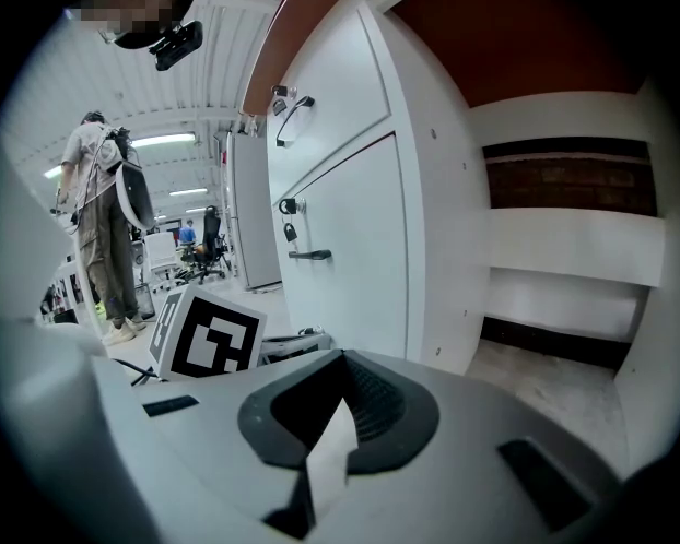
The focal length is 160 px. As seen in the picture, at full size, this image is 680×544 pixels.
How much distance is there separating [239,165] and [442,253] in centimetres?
173.9

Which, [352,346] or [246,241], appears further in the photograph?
[246,241]

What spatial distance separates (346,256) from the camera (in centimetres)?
15.6

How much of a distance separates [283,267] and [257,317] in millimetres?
223

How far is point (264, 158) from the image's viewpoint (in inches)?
51.68

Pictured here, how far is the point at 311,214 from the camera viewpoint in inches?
7.69

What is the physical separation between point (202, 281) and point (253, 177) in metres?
1.764

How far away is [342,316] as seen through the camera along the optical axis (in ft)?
0.603

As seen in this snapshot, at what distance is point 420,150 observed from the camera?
8.2 cm

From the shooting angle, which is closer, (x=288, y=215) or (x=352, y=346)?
(x=352, y=346)

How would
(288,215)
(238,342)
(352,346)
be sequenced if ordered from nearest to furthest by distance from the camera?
(238,342) → (352,346) → (288,215)

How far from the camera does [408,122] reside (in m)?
0.076

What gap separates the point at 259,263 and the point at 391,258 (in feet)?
5.111

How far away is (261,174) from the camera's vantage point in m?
1.333

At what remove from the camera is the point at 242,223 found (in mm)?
1307

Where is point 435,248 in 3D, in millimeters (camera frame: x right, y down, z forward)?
(64, -16, 100)

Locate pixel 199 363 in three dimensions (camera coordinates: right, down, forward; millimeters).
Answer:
(-98, 64, 86)

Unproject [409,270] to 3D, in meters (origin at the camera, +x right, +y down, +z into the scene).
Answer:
(0.046, -0.001, 0.104)

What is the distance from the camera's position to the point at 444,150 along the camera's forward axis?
106 mm

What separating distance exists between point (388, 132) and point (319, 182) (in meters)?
0.095

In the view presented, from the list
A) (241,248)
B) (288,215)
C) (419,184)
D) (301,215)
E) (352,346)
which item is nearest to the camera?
(419,184)

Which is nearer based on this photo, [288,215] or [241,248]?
[288,215]

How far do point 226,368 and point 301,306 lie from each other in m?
0.195
